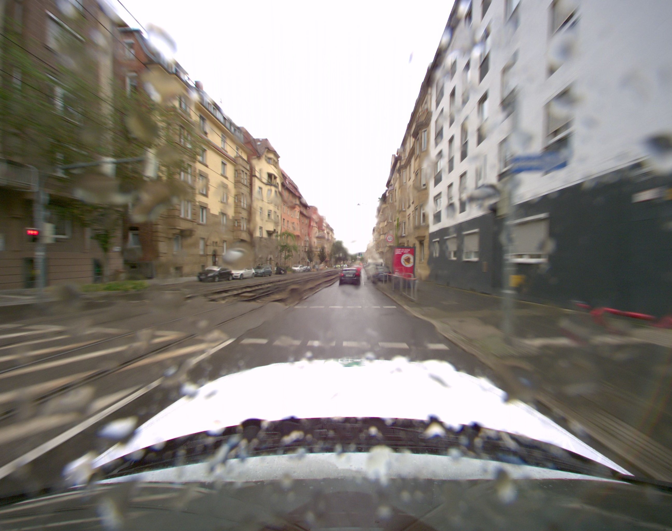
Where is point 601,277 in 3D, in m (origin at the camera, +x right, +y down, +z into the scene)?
(6.11, 0.30, 5.89)

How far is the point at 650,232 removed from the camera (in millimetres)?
4857

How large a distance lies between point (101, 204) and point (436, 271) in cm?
2293

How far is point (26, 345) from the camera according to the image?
461 cm

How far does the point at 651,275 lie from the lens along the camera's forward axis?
4899 millimetres

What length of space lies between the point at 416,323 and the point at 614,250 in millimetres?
4570

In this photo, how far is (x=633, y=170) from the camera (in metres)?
5.23

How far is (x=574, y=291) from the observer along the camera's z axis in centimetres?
663

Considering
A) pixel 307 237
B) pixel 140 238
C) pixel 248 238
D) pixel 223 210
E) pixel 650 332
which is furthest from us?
pixel 307 237

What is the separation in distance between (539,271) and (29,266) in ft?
76.4

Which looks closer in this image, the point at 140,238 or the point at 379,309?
the point at 379,309

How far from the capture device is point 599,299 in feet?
19.3

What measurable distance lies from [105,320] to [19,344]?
2.00 meters

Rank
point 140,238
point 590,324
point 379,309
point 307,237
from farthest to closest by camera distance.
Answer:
point 307,237, point 140,238, point 379,309, point 590,324

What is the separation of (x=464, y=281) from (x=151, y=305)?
563 inches

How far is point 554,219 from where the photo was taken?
733cm

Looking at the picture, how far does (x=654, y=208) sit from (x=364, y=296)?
928cm

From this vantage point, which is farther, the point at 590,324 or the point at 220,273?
the point at 220,273

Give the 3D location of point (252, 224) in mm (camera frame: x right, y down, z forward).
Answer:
(-14438, -6381, 41014)

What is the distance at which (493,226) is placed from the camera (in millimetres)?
10661

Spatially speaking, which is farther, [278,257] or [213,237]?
[278,257]

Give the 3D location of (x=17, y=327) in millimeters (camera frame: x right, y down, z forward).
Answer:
(-7490, 1441, 5827)

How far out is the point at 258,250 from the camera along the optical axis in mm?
42511
